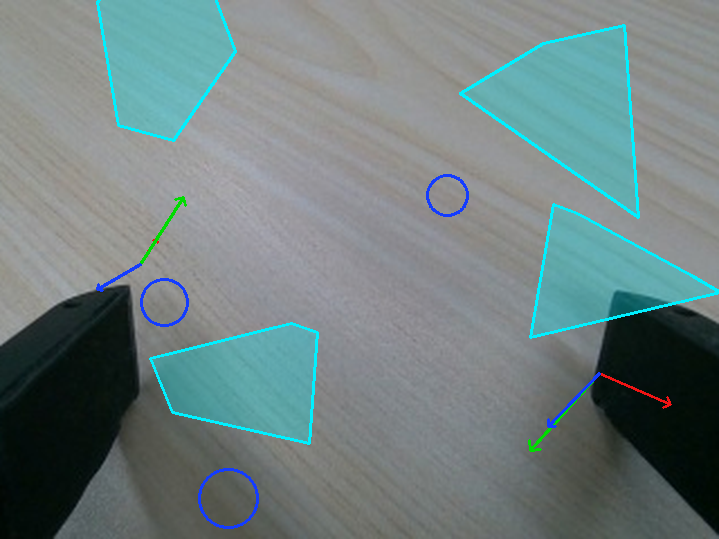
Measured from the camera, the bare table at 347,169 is 124 millimetres away.
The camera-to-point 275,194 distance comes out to 119 millimetres.
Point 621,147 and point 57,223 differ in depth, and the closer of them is point 57,223.
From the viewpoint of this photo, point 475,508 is 90 millimetres away.
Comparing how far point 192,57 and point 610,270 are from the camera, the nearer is point 610,270.
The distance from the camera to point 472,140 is 131 millimetres.
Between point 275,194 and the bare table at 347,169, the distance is 19 millimetres.
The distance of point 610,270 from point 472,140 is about 46 millimetres.
